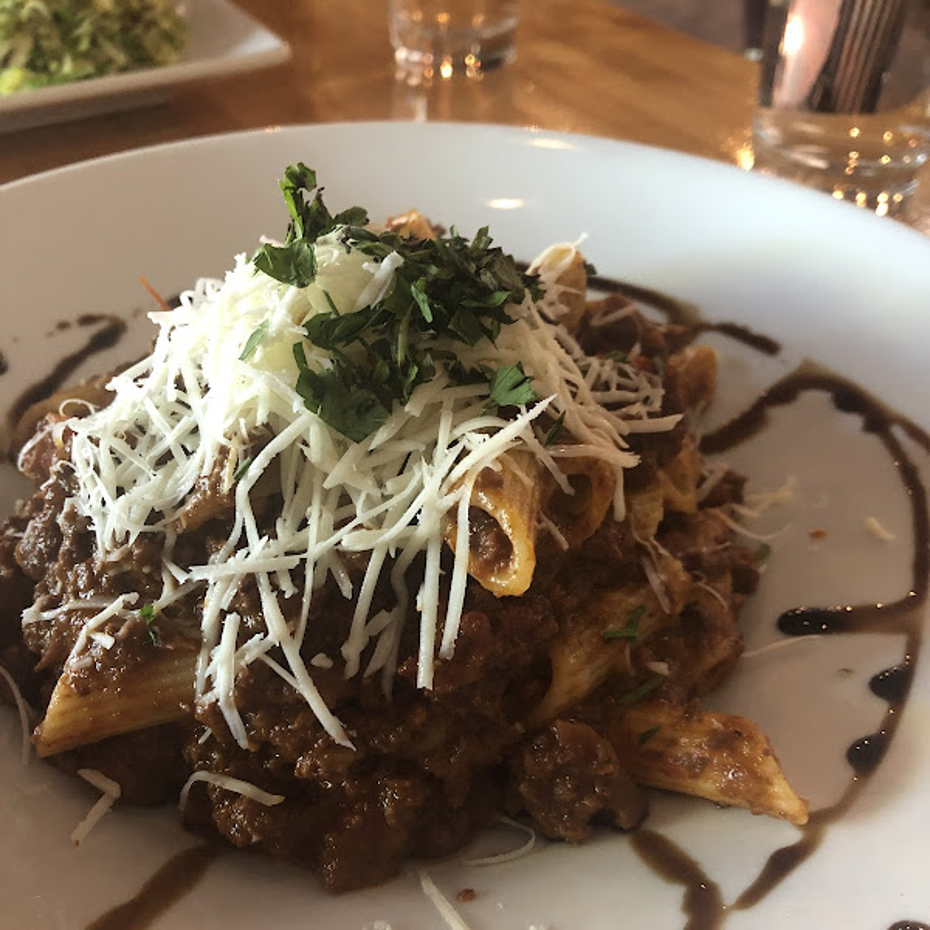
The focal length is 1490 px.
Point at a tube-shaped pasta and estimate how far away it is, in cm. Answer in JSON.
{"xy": [704, 757], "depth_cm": 26.6}
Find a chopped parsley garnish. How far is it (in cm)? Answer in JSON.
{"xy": [399, 318], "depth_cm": 27.0}
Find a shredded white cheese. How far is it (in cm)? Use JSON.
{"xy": [323, 468], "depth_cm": 26.2}
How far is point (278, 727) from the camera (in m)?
0.26
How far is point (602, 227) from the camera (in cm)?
38.6
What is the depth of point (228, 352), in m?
0.27
